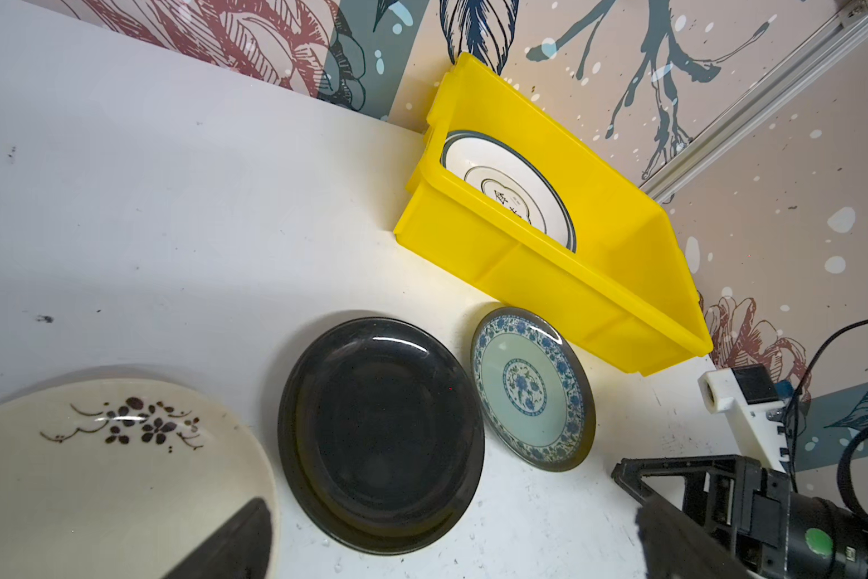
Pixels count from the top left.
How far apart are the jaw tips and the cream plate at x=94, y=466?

20.1 cm

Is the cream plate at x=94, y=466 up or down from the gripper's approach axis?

down

